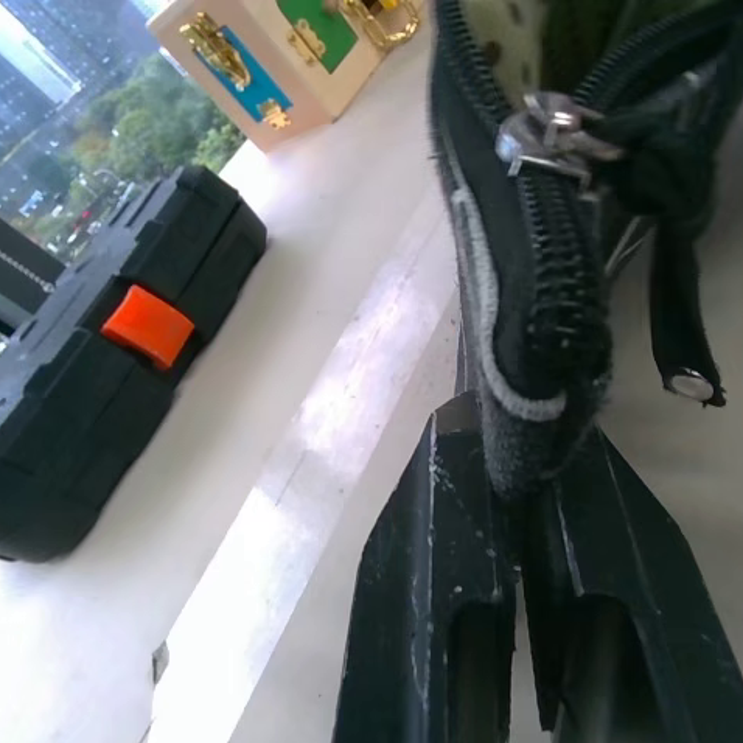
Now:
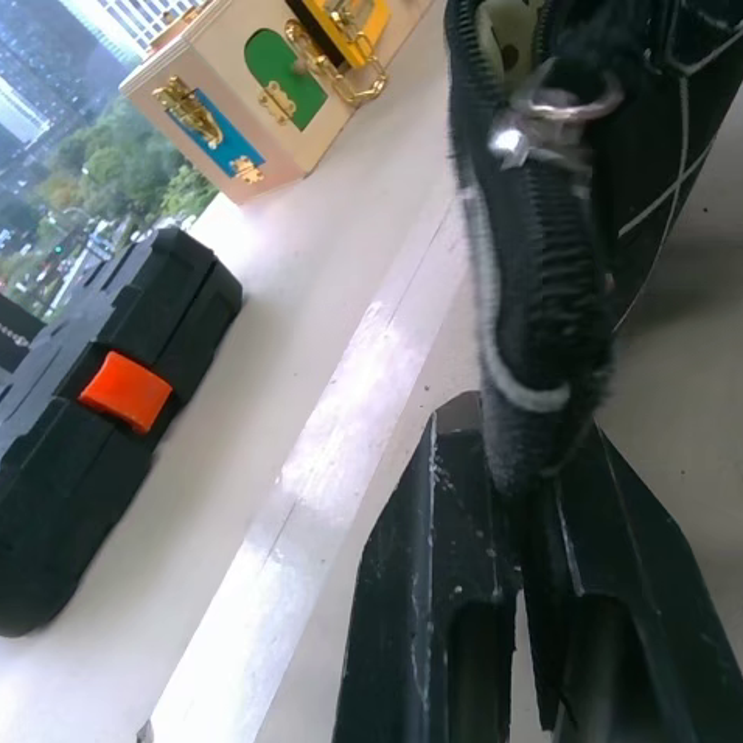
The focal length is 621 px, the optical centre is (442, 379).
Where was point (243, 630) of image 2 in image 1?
[258, 557]
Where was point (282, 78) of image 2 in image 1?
[311, 16]
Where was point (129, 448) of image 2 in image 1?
[151, 384]
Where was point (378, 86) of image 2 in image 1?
[410, 29]
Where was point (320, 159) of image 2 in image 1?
[349, 104]
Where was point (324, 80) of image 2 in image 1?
[354, 20]
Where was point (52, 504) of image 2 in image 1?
[73, 435]
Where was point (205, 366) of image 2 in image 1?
[228, 307]
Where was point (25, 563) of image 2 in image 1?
[47, 491]
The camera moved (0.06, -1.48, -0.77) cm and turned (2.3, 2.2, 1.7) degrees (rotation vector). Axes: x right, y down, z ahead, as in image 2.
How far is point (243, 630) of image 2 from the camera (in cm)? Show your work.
Match in image 1: (258, 557)
Lens distortion: small
Without the rotation = (258, 557) rotated by (-2.3, -2.2, -1.7) degrees = (235, 593)
Disparity in y = 593 - 630 = -37 px
Pixels from centre = 593 - 379 = 214 px
Depth = (focal length × move down - pixels from centre × move ahead) / disparity = (621 × (-1.48) - 214 × (-0.77)) / (-37) = (-919.08 - (-164.78)) / (-37) = -754.3 / (-37) = 20.4 cm
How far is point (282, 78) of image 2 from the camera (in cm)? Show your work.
Match in image 1: (311, 16)
Lens distortion: small
Without the rotation = (311, 16) rotated by (-2.3, -2.2, -1.7) degrees = (279, 50)
Disparity in y = 50 - 78 = -28 px
Pixels from centre = 50 - 379 = -329 px
Depth = (focal length × move down - pixels from centre × move ahead) / disparity = (621 × (-1.48) - (-329) × (-0.77)) / (-28) = (-919.08 - 253.33) / (-28) = -1172.41 / (-28) = 41.9 cm
